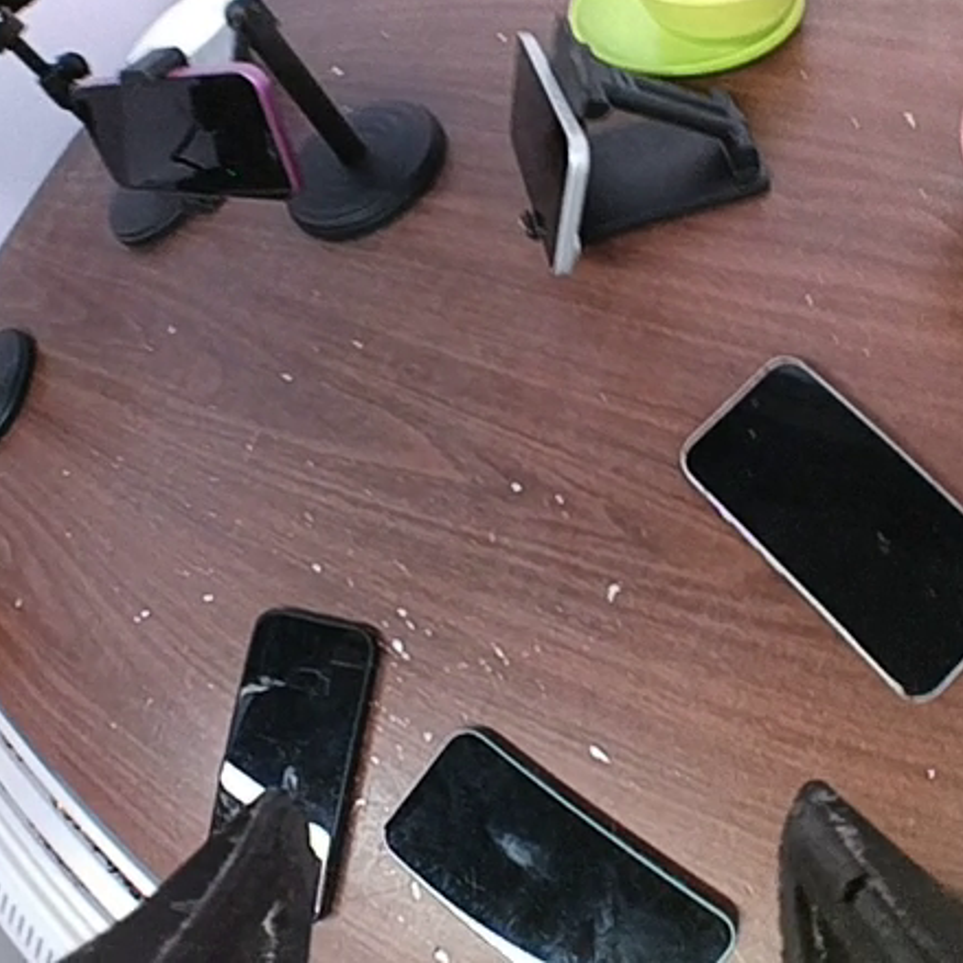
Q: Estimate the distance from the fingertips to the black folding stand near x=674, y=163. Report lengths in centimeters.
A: The gap is 35.2 cm.
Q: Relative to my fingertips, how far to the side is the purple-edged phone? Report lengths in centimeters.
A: 15.8 cm left, approximately.
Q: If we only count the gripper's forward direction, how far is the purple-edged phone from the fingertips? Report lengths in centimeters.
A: About 27.0 cm along the axis.
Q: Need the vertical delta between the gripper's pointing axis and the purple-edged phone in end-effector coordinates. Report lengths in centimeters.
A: Roughly 9.3 cm up.
